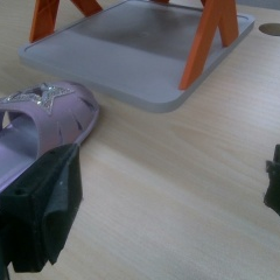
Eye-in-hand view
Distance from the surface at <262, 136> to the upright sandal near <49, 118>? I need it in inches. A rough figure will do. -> About 7 inches, straight-line.
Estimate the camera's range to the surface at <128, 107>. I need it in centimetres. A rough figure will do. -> About 25 centimetres.
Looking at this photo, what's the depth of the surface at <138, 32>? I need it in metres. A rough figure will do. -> Its depth is about 0.36 metres.
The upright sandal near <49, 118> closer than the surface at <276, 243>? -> no
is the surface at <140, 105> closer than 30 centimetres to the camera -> yes
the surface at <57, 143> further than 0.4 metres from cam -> no
